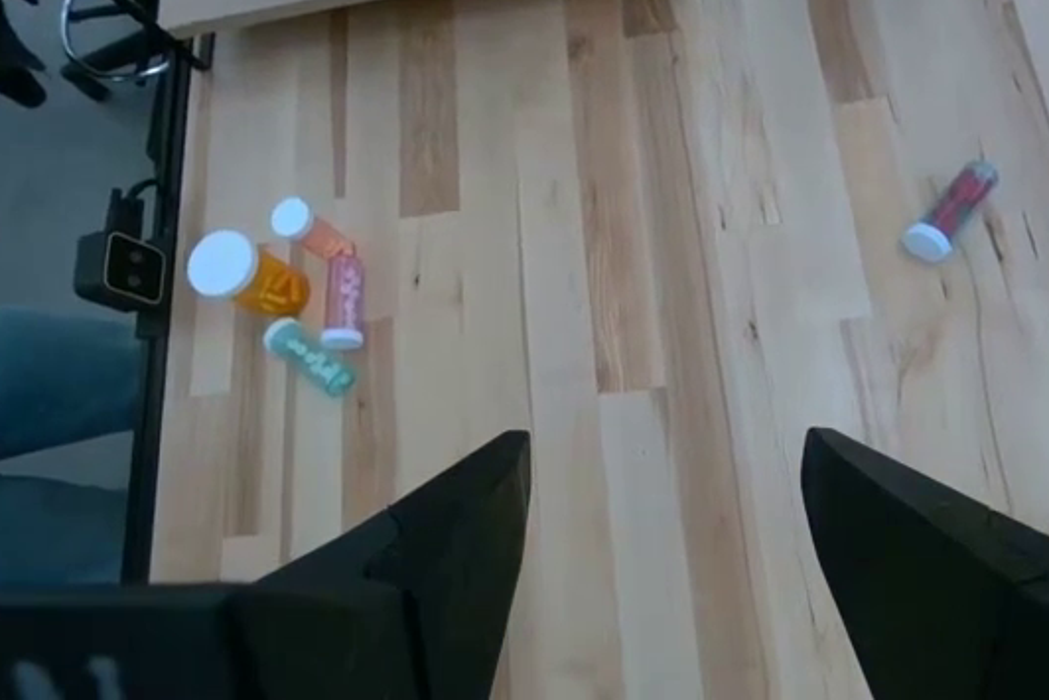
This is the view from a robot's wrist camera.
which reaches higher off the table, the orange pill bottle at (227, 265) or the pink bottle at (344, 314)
orange pill bottle
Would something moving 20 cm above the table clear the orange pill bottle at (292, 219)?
Yes.
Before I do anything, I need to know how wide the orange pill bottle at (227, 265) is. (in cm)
3.9
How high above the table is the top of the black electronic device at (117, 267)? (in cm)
5.6
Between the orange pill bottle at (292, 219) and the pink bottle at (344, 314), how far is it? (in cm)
7.0
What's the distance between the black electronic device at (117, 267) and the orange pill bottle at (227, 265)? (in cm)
10.7
